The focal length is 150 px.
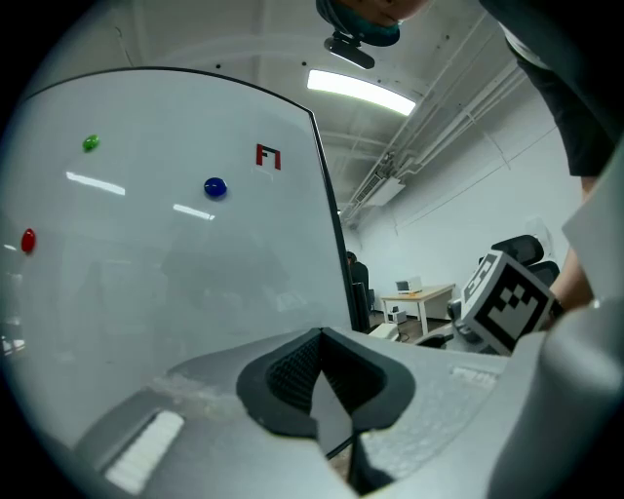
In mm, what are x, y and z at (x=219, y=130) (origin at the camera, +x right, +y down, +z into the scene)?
(-170, -215, 185)

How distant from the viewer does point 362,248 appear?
4814 mm

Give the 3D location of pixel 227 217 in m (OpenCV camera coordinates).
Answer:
(-0.117, -0.045, 0.172)

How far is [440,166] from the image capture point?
1.98 meters

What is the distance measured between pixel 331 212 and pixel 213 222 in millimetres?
216

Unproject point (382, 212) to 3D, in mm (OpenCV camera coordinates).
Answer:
(1766, -1079, 3729)

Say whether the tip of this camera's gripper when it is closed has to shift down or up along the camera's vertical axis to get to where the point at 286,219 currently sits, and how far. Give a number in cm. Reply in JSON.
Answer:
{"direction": "up", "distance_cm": 10.6}

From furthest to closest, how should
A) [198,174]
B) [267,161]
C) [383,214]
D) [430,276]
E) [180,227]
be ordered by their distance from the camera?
[383,214] → [430,276] → [267,161] → [198,174] → [180,227]

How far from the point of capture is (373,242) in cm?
422.0

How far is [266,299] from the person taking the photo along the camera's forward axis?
0.18m

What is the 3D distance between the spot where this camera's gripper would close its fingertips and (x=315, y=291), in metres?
0.12

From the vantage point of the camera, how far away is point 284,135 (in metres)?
0.28

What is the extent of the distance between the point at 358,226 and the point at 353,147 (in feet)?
9.67

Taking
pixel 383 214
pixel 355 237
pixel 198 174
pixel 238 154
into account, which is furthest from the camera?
pixel 355 237

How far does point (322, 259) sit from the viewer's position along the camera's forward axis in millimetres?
251

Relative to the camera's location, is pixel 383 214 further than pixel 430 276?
Yes

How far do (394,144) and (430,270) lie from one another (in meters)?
2.51

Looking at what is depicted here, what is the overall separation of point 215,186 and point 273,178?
0.10 m

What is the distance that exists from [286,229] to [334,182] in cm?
343.5

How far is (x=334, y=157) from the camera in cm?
251.4

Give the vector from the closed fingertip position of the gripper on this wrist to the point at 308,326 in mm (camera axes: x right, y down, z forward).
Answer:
(-21, 56, 93)

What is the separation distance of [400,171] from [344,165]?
107.5 cm

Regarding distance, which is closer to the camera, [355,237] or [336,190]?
[336,190]

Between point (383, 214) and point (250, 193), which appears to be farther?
point (383, 214)

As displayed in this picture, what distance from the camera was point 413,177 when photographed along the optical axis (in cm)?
261.8

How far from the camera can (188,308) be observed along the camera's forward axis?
0.401 ft

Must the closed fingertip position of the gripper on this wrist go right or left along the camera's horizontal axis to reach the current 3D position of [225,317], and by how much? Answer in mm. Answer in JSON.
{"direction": "left", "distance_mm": 112}
